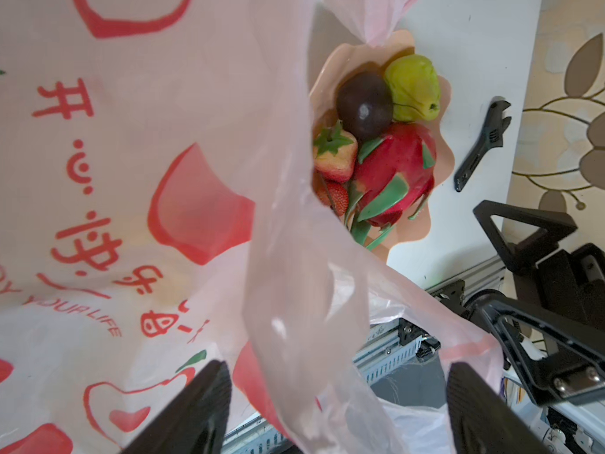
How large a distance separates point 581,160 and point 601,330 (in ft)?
1.90

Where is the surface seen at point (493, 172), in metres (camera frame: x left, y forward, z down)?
(-0.403, 0.566, -0.106)

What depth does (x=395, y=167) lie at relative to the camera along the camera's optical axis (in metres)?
0.30

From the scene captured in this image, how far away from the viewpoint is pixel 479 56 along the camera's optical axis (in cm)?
44.9

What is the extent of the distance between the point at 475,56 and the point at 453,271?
37.8cm

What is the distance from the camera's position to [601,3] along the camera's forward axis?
18.48 inches

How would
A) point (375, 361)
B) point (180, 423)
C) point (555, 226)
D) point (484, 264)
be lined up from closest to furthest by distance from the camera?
point (180, 423)
point (555, 226)
point (375, 361)
point (484, 264)

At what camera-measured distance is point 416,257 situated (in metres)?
0.50

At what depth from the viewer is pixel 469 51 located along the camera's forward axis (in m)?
0.43

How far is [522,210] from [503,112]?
369 mm

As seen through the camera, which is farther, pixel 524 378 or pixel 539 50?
pixel 539 50

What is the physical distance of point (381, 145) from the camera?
1.013 feet

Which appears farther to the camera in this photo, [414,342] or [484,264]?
[484,264]

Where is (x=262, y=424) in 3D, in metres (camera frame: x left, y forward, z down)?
(0.049, 0.414, 0.245)

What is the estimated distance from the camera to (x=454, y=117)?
0.46 m

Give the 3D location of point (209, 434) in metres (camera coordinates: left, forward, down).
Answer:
(0.026, 0.090, 0.055)

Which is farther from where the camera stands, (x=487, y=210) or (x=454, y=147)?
(x=454, y=147)

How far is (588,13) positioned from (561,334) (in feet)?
2.23

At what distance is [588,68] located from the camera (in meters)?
0.50

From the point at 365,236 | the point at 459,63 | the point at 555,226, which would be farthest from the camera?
the point at 459,63

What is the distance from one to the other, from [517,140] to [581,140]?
12.0 cm

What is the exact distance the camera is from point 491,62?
0.47 m

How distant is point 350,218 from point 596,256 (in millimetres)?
232
